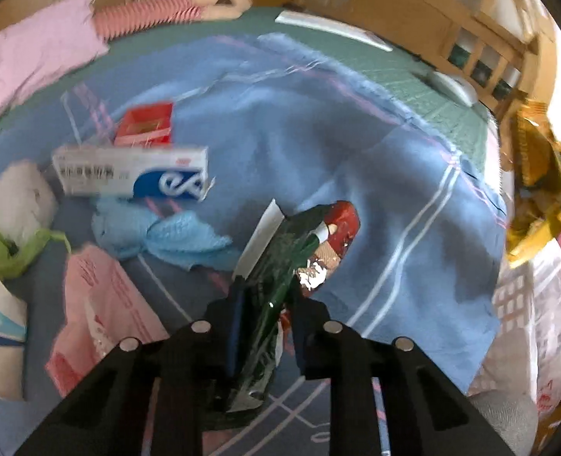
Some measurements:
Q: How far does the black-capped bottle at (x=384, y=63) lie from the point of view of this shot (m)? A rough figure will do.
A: black-capped bottle not visible
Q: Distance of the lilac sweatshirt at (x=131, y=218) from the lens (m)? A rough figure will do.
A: no lilac sweatshirt in this image
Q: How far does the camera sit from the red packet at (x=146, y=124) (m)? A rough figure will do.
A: 0.18
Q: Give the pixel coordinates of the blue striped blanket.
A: (x=352, y=149)
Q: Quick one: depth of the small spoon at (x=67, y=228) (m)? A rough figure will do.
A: small spoon not visible
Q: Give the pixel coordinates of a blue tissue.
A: (x=167, y=234)
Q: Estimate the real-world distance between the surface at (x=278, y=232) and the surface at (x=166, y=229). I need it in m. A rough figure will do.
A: 0.07
